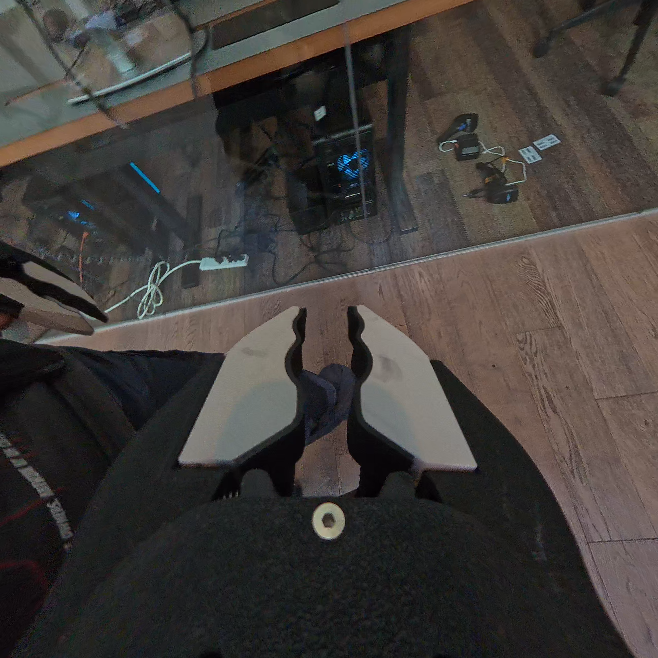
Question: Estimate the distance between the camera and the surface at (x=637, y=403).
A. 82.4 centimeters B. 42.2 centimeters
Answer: A

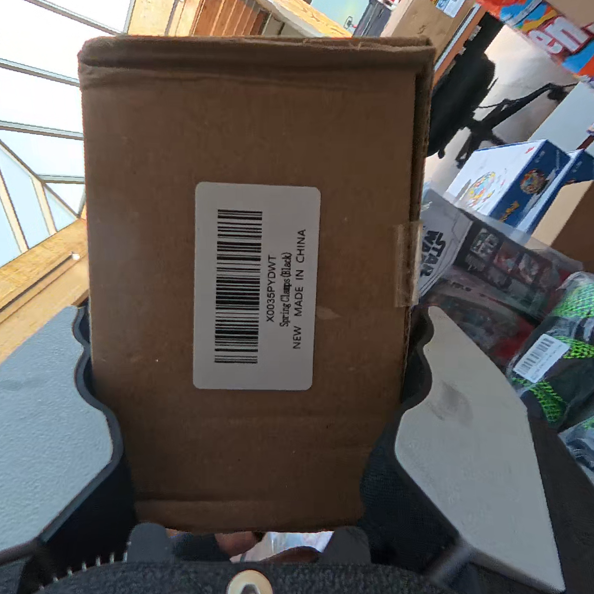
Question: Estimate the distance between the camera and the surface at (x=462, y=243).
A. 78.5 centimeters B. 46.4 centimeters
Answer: B

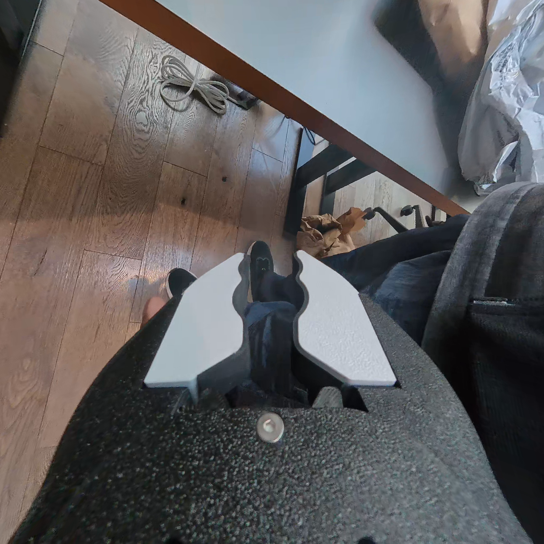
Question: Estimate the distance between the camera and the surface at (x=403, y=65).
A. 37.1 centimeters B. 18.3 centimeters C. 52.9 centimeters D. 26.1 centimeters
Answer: A

